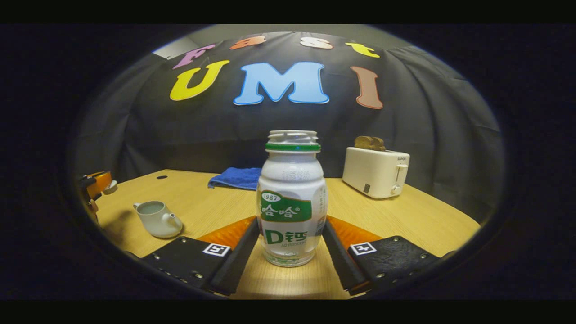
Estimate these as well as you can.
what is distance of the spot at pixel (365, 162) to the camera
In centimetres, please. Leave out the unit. 41
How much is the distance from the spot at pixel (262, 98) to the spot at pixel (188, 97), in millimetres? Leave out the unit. 358
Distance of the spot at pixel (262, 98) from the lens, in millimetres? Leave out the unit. 512
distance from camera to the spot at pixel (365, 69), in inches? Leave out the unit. 19
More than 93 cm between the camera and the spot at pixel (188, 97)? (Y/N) N
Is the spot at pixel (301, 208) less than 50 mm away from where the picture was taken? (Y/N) N
